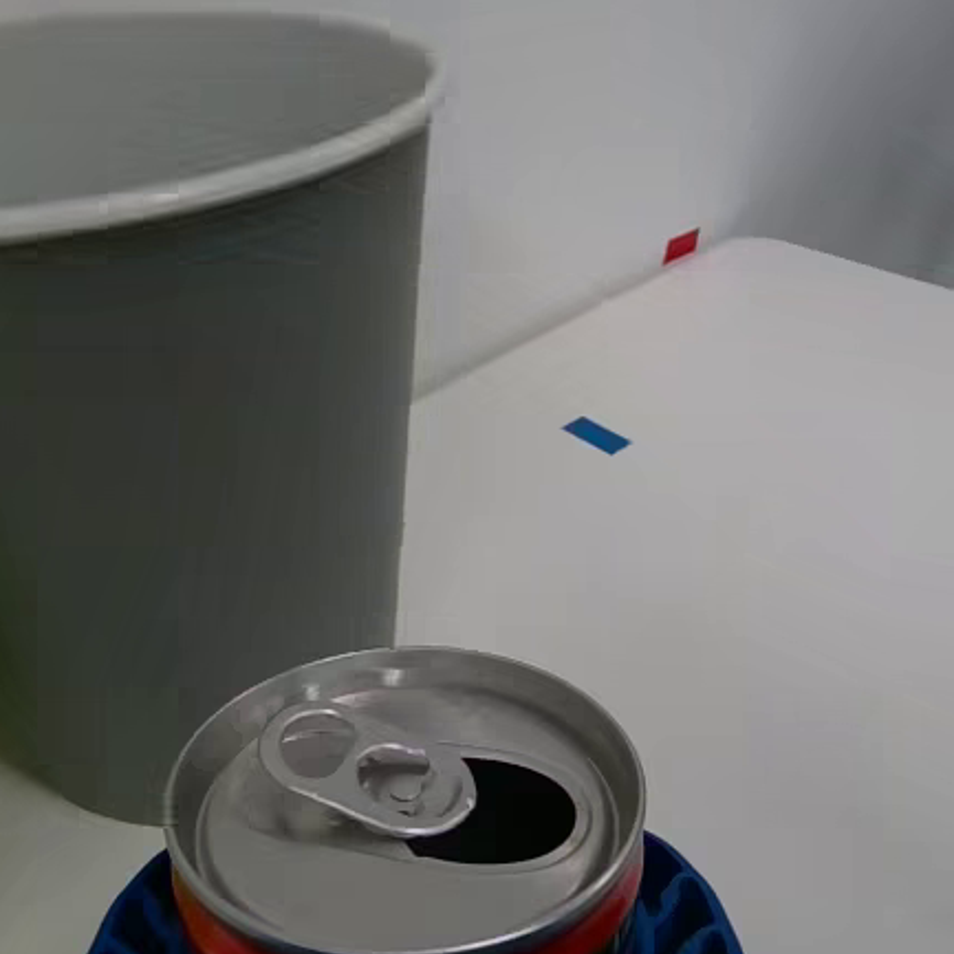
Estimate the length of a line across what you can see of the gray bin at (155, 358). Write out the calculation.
Real span ≈ 25.9 cm
Edges: (166, 16), (166, 774)
Span in the image = 774 − 16 = 758 px
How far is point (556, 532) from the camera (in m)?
0.435
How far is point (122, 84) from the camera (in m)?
0.303
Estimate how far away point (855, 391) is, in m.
0.525
